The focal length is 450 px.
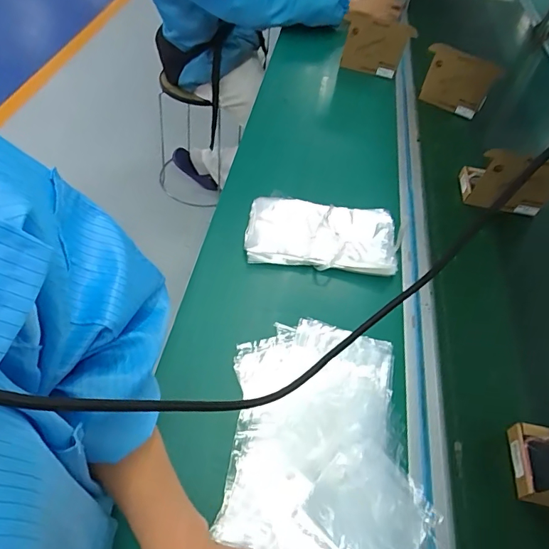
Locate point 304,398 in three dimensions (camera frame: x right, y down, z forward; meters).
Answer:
(0.035, 0.144, 0.517)

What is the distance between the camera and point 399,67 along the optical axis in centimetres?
104.4

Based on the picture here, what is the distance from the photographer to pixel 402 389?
0.55 m

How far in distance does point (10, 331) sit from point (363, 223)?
0.59 meters

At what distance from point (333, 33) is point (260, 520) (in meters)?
1.08

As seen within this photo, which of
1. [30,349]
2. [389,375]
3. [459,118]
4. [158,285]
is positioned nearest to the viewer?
[30,349]

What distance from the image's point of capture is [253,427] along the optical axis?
49.0cm

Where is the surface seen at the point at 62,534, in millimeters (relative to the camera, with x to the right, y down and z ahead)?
(-103, 127, 218)

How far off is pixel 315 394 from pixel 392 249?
257 millimetres

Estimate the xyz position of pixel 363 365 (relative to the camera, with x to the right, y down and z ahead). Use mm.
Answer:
(111, 113, 558)

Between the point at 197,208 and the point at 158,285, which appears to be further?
the point at 197,208

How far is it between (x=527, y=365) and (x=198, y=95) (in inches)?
48.94

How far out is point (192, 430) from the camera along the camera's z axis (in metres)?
0.49

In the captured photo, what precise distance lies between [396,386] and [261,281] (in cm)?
22.4

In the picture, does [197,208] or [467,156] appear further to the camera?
[197,208]

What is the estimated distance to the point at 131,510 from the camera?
1.079ft

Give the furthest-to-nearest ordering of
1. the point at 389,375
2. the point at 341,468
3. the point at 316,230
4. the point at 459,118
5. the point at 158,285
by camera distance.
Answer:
1. the point at 459,118
2. the point at 316,230
3. the point at 389,375
4. the point at 341,468
5. the point at 158,285

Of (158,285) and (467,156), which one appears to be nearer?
(158,285)

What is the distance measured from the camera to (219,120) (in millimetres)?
1561

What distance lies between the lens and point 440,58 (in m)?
0.95

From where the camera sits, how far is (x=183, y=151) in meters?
1.81

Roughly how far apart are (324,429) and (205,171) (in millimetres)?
1480

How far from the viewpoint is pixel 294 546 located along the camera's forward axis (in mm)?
414
